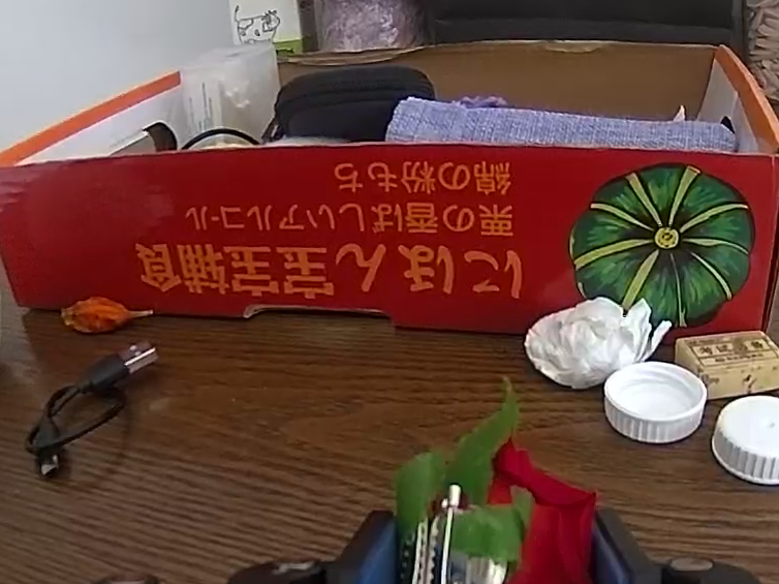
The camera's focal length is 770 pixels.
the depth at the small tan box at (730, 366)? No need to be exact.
Measured from the camera, the small tan box at (730, 366) is 23 centimeters away.
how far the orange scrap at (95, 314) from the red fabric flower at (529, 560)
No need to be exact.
A straight line from the orange scrap to the red fabric flower would be 24 centimeters long.
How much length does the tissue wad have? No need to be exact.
The actual length of the tissue wad is close to 4 centimeters.
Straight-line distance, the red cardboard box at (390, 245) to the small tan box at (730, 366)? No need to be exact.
The direct distance between the red cardboard box at (390, 245) and the small tan box at (730, 366) works out to 12 centimeters.
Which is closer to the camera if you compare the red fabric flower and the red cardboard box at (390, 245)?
Of the red fabric flower and the red cardboard box at (390, 245), the shallower in depth is the red fabric flower.
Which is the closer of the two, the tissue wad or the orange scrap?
Of the tissue wad and the orange scrap, the shallower in depth is the tissue wad.
